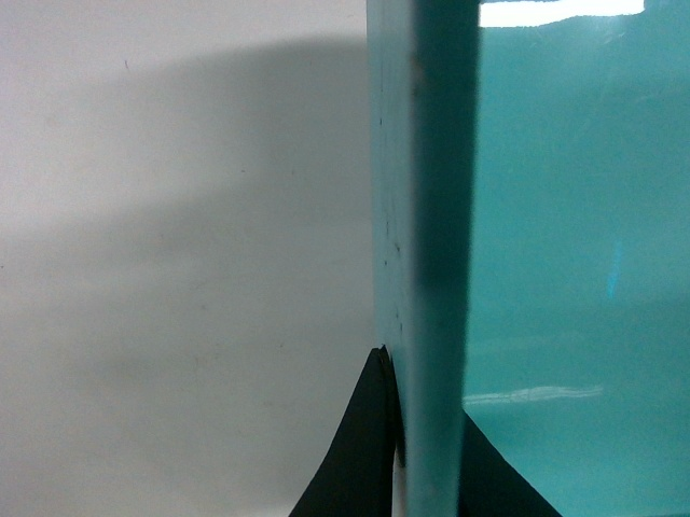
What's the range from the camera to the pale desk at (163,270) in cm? About 18.6cm
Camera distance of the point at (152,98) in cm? About 16.9cm
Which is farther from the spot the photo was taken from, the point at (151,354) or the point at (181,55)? The point at (151,354)
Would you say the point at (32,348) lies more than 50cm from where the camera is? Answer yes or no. No
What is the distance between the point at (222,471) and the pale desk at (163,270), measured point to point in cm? About 10.4cm
